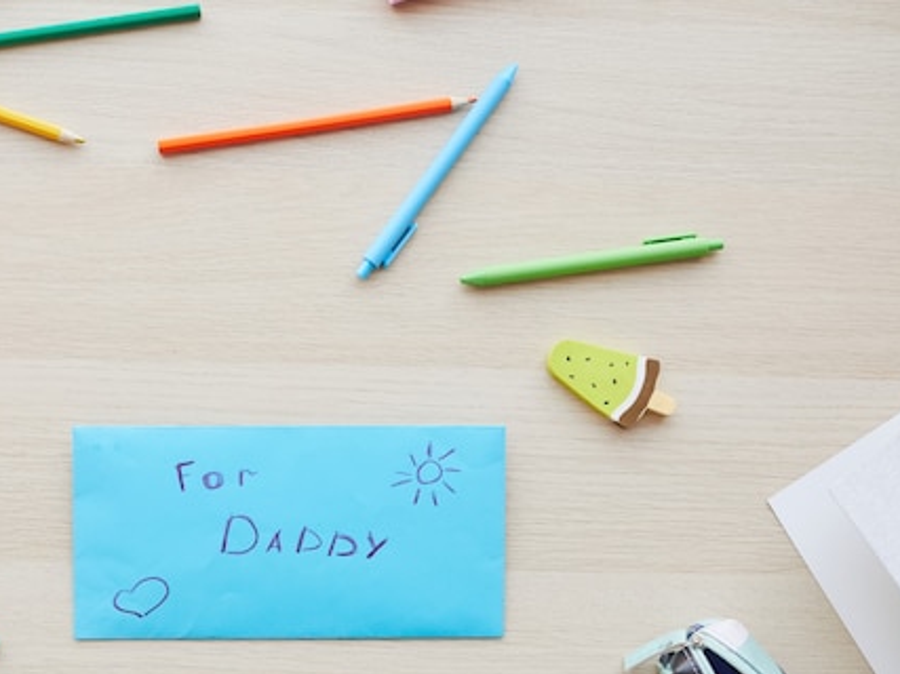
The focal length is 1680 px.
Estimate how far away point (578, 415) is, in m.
0.89
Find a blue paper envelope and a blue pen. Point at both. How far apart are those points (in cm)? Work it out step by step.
Blue paper envelope: pixel (287, 531), depth: about 88.3 cm
Blue pen: pixel (433, 177), depth: about 87.8 cm
Offset in the image plane: about 20.1 cm
Depth offset = 88.3 - 87.8 = 0.5 cm
Distance = sqrt(offset in the image plane^2 + depth offset^2) = sqrt(20.1^2 + 0.5^2) = 20.1 cm
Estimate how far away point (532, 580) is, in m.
0.89
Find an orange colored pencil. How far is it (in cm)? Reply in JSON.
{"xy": [310, 127], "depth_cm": 87.5}
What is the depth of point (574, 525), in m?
0.89
